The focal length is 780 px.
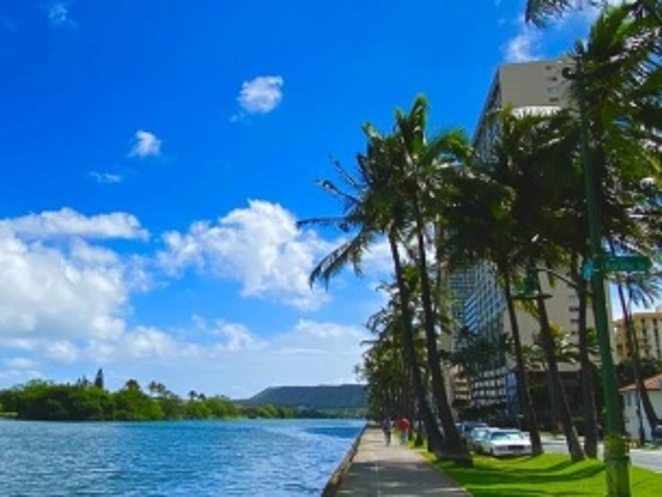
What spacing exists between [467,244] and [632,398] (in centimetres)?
4922

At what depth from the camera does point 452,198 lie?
1081 inches

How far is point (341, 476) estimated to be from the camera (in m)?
26.7

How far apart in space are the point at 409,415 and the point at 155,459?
36333mm

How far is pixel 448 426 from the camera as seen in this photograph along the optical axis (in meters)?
26.9

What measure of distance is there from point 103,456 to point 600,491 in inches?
1467

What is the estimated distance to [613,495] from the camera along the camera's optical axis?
1569cm

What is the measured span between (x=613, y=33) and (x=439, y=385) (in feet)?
39.8

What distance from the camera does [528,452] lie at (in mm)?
30163

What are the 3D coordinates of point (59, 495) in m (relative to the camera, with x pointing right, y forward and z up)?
(-9.03, 24.09, -8.23)

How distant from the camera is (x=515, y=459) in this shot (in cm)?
2985

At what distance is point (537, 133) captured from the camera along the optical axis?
26263mm

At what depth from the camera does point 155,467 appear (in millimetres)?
39113

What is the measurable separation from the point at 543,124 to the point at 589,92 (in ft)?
32.1

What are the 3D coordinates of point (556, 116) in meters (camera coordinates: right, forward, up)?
(6.40, 25.46, 3.90)

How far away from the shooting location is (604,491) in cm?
1814

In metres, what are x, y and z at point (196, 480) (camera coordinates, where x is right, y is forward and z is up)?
(-5.85, 32.04, -9.90)
